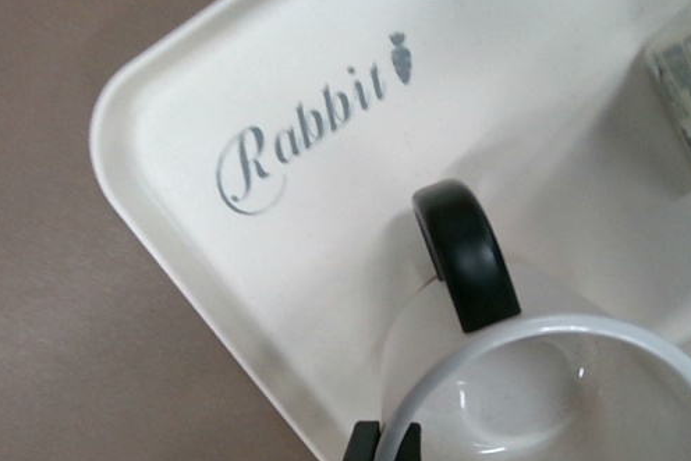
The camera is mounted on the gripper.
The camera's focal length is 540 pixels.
From the image, the width of the black handle is estimated at 16 millimetres.
The tray is at a depth of 193 millimetres.
Of the cup and the black handle, the one sitting further away is the cup.
Measured end to end, the black handle is approximately 40 millimetres.
